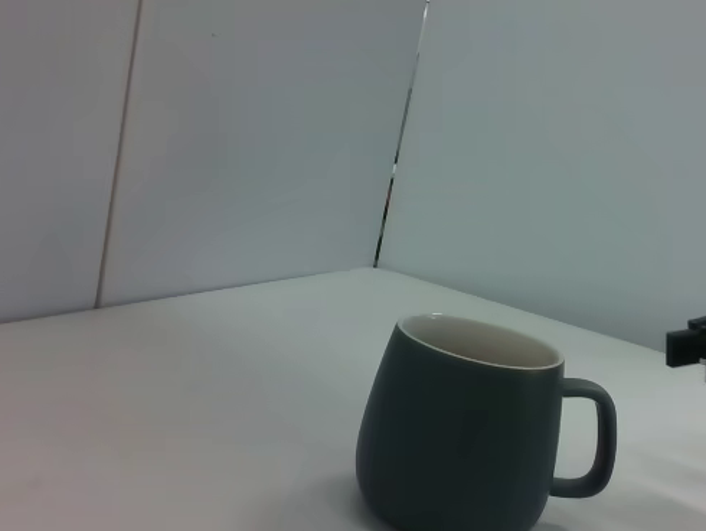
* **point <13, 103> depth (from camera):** 54.4 cm
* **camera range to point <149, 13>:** 61.4 cm
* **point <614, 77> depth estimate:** 85.5 cm
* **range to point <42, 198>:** 58.0 cm
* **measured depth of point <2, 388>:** 48.0 cm
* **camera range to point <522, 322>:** 86.6 cm
